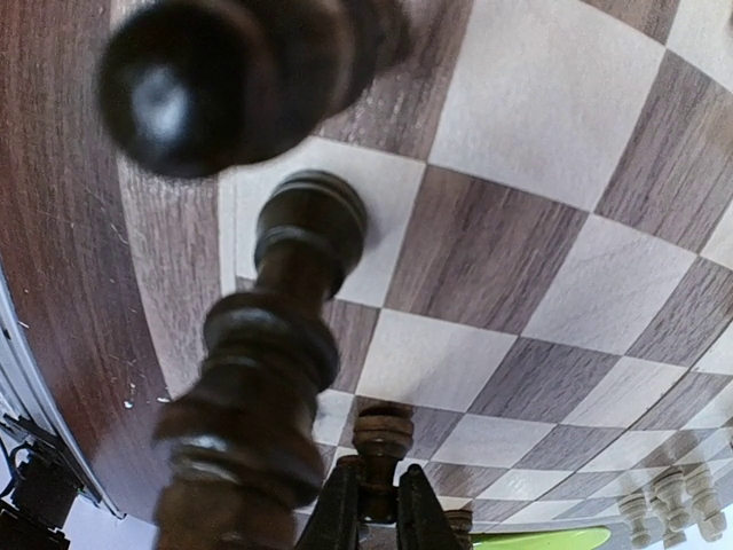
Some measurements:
Give me the range from the camera to the point at x=88, y=18. Use millimetres. Just the number. 62
Quick one: the point at x=213, y=209 or the point at x=344, y=419, which is farther out from the camera? point at x=344, y=419
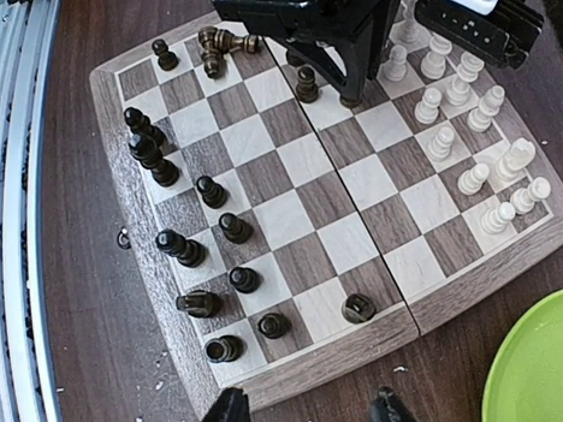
Give me the range from the camera to the point at x=33, y=117. Use millimetres. Just the number. 330
Quick one: the point at x=35, y=85 or the point at x=534, y=237, which is farther out from the camera? point at x=35, y=85
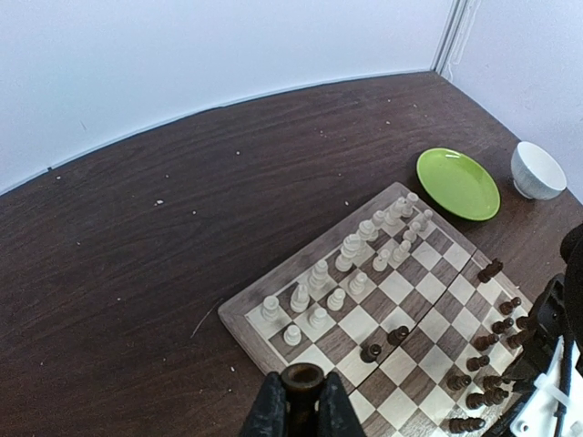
Give me the range from the camera to the point at x=523, y=48. Use millimetres. Just the number. 515
Quick one: the point at x=445, y=422 or the point at x=273, y=142, which is farther out from the camera? point at x=273, y=142
